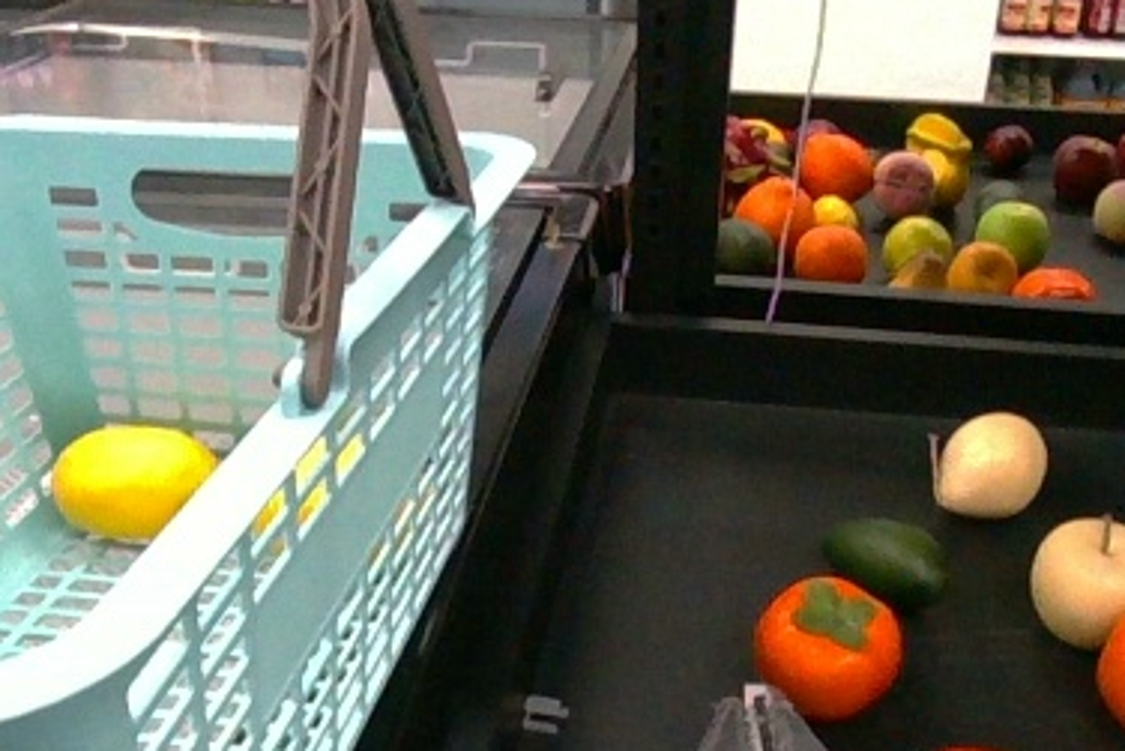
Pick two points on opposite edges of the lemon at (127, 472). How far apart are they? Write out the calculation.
True size ≈ 6.5 cm
Edges: (75, 525), (174, 426)
Apparent size = √((174 − 75)² + (525 − 426)²) = 140 px
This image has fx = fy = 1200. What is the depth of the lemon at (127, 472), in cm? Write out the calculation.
Depth = focal length × true size / apparent size = 1200 × 6.5 / 140 = 55.7 cm
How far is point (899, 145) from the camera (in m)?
1.718
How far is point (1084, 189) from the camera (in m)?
1.534
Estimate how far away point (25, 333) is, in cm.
57.2
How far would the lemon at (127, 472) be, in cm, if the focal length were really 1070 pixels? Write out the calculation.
Depth = focal length × true size / apparent size = 1070 × 6.5 / 140 = 49.7 cm
